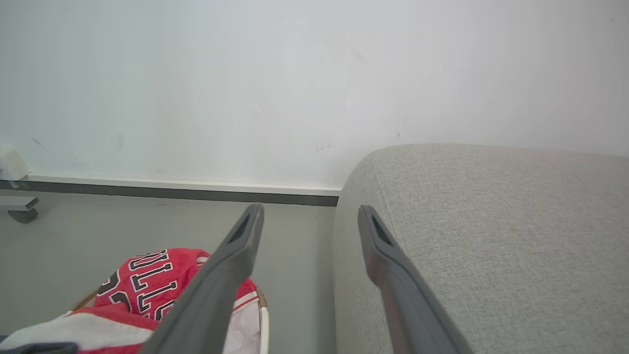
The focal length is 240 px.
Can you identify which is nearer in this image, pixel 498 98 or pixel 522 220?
pixel 522 220

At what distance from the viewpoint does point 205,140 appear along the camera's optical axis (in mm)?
655

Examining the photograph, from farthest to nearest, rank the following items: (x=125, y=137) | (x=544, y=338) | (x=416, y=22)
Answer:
(x=125, y=137) > (x=416, y=22) > (x=544, y=338)

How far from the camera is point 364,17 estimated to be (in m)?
0.474

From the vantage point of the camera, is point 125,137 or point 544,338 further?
point 125,137

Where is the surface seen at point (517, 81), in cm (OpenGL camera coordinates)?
(47.5, 26.4, -52.9)

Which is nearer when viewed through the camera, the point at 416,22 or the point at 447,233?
the point at 447,233

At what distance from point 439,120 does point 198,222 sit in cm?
71.8

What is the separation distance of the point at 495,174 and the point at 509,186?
0.089 ft

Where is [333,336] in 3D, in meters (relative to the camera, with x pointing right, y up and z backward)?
(0.043, -0.281, -0.475)

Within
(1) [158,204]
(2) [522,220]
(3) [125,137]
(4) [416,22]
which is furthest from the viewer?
(1) [158,204]

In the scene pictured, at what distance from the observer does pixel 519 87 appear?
53.6 cm

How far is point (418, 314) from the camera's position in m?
0.059

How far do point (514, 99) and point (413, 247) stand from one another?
0.580 meters

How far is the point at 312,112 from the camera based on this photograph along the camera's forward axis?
597mm

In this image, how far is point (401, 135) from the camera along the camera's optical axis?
626 mm

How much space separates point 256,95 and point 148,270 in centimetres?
43.3

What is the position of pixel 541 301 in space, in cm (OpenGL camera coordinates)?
(16.8, -7.8, -16.5)

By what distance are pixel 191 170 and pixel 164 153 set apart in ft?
0.273

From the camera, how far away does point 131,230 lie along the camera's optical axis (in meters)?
0.670

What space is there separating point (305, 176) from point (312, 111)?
197mm

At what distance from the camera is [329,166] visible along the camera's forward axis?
0.693m

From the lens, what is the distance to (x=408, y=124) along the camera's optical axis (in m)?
0.607
